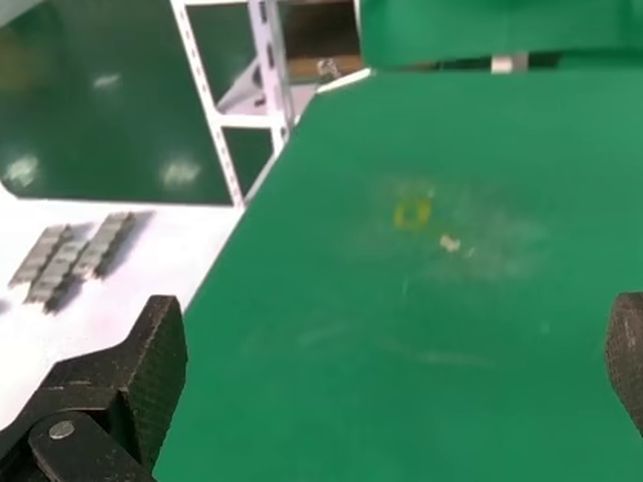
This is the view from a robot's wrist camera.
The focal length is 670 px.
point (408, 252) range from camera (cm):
55.5
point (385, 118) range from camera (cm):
73.5
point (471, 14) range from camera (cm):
137.3
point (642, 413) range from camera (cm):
13.4
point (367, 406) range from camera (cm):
43.5
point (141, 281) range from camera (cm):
72.9
